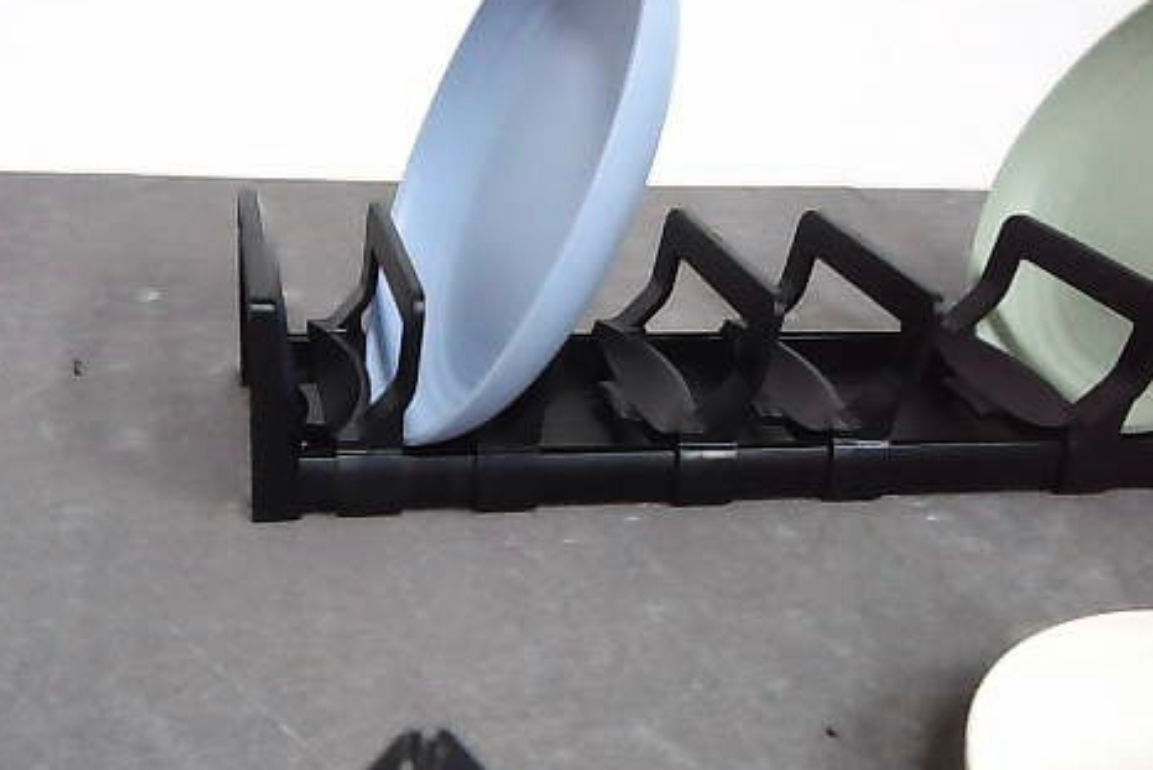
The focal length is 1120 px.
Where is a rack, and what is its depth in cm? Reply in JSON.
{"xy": [748, 409], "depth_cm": 41.8}
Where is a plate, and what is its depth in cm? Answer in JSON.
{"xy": [518, 194], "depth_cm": 42.0}
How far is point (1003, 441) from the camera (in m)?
0.43
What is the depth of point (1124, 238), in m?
0.48
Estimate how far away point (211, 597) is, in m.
0.34
